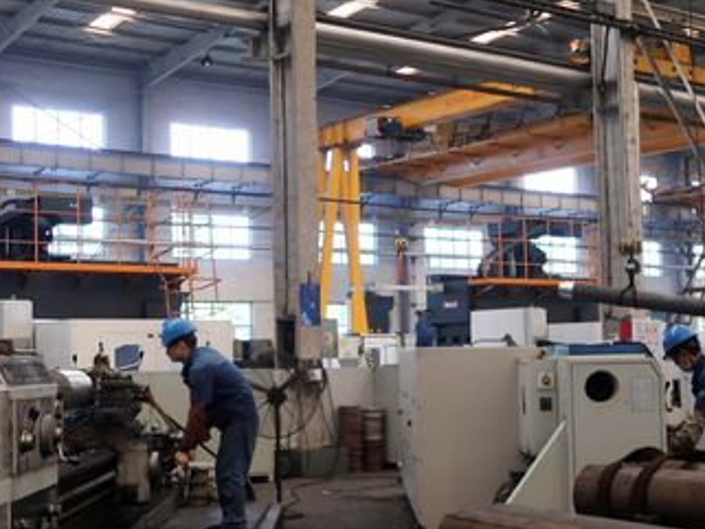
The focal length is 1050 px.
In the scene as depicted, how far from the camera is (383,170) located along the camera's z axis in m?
16.5

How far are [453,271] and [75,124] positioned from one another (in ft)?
26.1

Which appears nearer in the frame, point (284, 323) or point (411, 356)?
point (411, 356)

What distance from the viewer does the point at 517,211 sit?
21229 mm

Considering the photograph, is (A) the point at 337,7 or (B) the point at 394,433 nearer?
(B) the point at 394,433

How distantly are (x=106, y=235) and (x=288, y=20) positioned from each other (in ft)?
33.8

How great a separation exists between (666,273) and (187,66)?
11.7 metres

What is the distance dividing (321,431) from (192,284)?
7.23 meters

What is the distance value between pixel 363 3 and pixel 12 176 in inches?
238

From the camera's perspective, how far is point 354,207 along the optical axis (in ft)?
50.3

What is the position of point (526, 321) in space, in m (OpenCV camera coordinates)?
(1.85, 0.62, 11.25)

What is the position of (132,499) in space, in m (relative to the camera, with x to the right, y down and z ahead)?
(-1.22, 1.30, 5.75)

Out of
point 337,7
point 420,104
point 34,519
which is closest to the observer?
point 34,519

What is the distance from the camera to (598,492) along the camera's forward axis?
3.12m

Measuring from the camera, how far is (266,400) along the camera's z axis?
809 cm

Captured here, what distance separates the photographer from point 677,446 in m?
4.80

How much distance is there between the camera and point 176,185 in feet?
57.4

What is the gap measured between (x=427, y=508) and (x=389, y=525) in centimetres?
92

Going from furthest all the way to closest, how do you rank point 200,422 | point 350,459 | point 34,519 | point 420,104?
point 420,104 → point 350,459 → point 200,422 → point 34,519

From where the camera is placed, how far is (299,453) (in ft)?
29.3

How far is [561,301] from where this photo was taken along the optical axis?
1425 centimetres

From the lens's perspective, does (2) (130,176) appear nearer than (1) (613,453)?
No

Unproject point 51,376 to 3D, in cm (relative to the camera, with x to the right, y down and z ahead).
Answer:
(-135, 50, 465)
